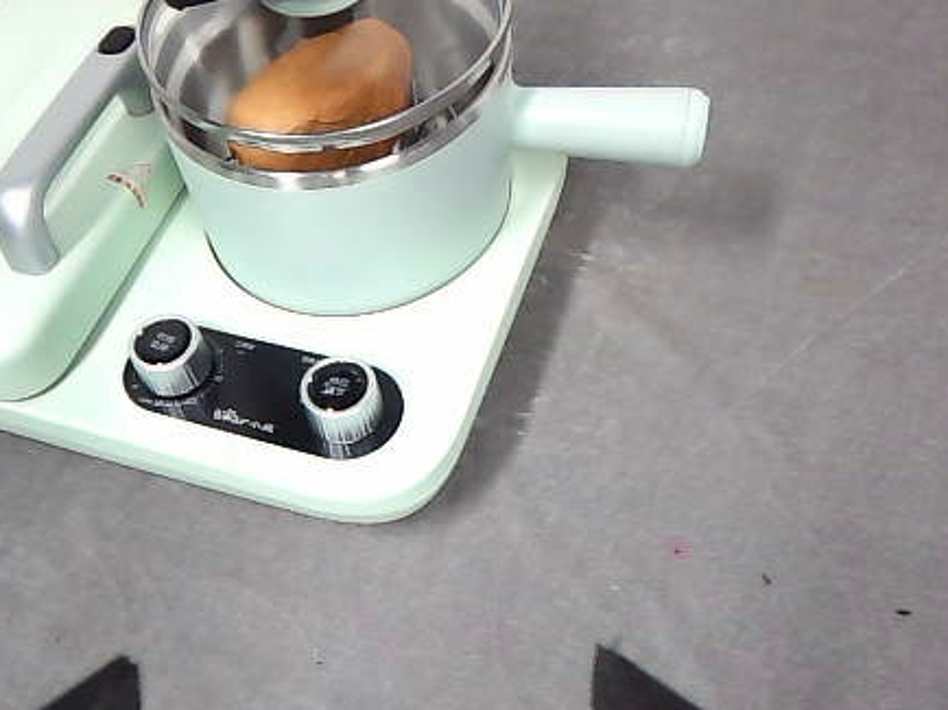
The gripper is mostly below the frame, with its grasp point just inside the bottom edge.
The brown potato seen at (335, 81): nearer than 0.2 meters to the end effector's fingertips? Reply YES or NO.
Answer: NO
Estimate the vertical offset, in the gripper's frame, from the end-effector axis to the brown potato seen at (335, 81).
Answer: 0.067 meters up
